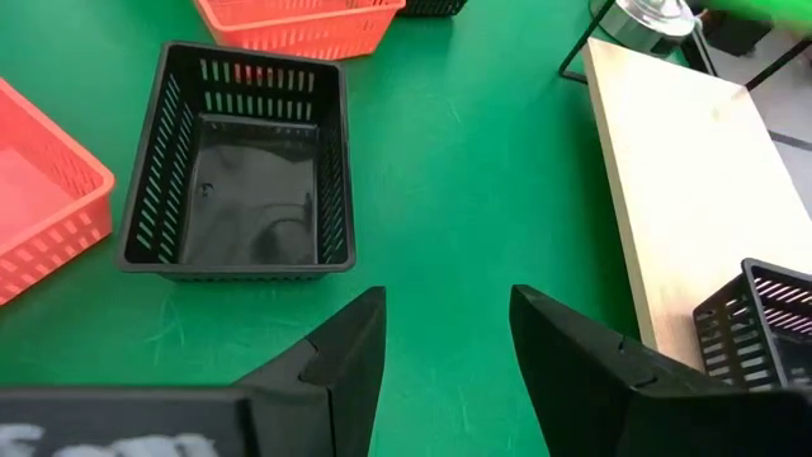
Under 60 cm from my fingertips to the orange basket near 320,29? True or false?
True.
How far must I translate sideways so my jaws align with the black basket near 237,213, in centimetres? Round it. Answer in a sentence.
The left/right displacement of the black basket near 237,213 relative to the tool tip is 12 cm to the left.
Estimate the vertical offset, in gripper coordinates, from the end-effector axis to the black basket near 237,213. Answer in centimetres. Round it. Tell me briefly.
It's 3 cm down.
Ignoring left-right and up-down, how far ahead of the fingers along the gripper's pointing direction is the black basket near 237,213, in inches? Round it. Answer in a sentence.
Moving straight along its axis, the tool tip reaches the level of the black basket near 237,213 after 6 in.
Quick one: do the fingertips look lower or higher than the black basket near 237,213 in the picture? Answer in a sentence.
The fingertips are lower in the picture.
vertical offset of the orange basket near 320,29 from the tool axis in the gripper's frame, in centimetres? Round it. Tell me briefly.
The gripper should go 9 cm up.
